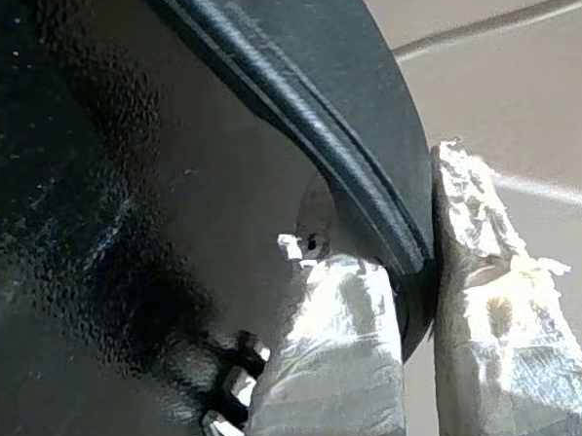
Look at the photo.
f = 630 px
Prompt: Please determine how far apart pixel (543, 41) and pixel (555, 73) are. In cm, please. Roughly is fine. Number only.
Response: 3

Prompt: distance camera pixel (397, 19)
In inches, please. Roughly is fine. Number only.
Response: 15

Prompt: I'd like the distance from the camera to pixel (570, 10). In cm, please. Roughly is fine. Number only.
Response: 32

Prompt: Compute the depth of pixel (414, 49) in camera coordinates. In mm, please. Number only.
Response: 396

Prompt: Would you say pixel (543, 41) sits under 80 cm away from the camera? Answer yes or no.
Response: Yes.

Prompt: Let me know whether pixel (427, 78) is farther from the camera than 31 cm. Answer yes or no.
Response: Yes.

